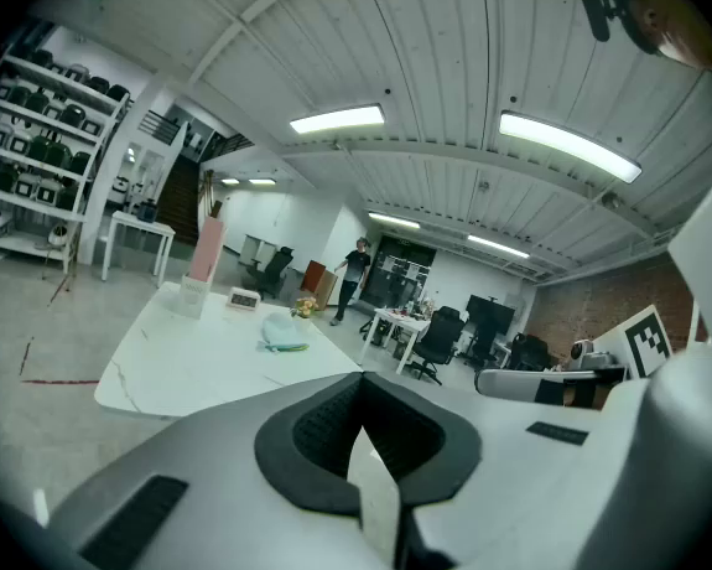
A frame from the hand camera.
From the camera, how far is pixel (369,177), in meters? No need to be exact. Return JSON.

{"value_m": 3.22}

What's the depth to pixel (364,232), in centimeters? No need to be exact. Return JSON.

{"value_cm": 476}

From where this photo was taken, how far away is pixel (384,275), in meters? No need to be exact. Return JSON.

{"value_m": 4.80}

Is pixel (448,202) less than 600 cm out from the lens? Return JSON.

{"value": true}

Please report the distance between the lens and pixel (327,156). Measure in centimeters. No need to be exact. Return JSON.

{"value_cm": 289}

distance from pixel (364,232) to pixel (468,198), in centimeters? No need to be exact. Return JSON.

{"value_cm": 270}

